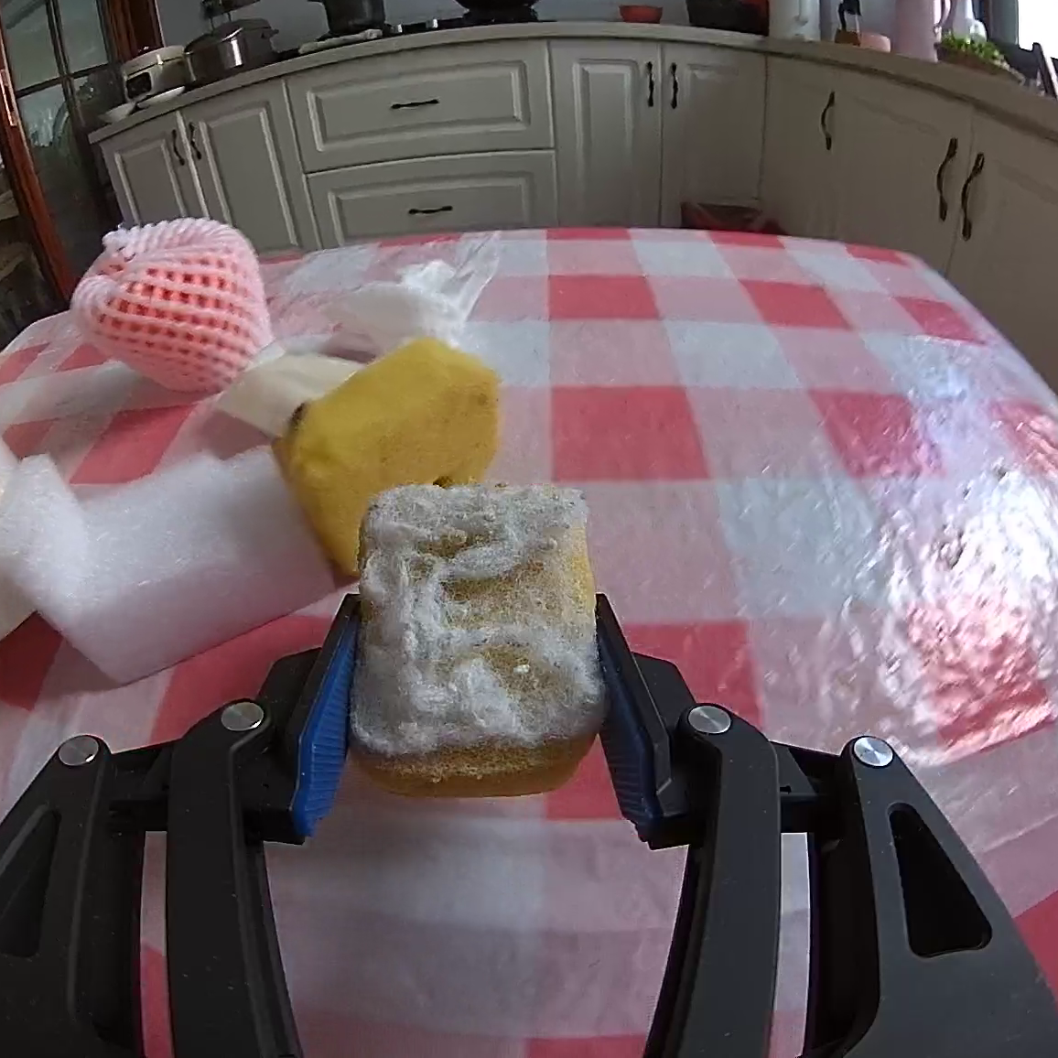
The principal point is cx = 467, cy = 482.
Measured from the camera, what are the coordinates of the worn yellow sponge along x forward, y left, z up? Please use centimeters.
[9.7, 0.0, -3.1]
